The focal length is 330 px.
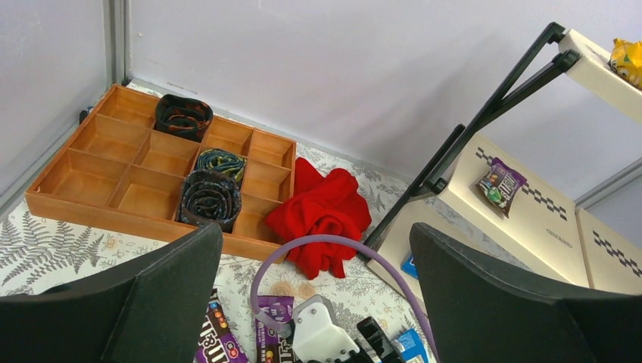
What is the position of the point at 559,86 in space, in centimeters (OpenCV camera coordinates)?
(49.7, -20.7, 67.5)

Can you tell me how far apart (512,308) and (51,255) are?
0.513 metres

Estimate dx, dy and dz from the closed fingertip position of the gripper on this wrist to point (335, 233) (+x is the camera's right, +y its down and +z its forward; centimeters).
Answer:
(2.2, 5.8, 36.7)

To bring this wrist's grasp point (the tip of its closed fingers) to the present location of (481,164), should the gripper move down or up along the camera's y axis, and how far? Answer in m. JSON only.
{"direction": "up", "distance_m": 0.053}

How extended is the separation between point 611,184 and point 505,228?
25.40 inches

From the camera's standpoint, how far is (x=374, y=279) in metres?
0.587

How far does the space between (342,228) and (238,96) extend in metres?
0.395

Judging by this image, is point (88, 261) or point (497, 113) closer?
point (88, 261)

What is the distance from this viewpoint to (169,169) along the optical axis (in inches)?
21.87

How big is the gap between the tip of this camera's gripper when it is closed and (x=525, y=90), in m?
0.365

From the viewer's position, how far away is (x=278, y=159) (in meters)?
0.681

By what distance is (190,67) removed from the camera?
671 mm

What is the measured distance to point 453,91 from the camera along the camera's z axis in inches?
26.85

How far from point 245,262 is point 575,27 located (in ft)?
2.352

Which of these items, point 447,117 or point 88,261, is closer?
point 88,261

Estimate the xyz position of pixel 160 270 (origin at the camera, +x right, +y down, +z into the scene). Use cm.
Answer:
(-4.5, 2.4, 9.0)

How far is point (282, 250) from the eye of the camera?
0.466 metres

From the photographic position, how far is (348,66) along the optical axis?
65.6cm

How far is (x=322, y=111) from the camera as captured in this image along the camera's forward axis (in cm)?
73.0

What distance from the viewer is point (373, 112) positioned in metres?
0.726

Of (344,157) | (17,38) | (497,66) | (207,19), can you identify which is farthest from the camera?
(344,157)

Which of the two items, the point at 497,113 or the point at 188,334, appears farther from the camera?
the point at 497,113

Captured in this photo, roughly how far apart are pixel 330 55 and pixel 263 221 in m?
0.348

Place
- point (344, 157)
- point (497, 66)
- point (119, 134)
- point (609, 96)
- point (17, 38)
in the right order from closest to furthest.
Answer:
point (609, 96)
point (17, 38)
point (119, 134)
point (497, 66)
point (344, 157)

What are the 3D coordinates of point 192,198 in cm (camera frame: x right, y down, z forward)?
(-19.6, 2.0, 48.9)

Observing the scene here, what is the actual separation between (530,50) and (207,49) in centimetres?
56.6

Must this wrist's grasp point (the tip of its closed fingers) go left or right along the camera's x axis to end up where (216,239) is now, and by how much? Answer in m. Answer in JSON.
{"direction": "left", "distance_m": 0.043}
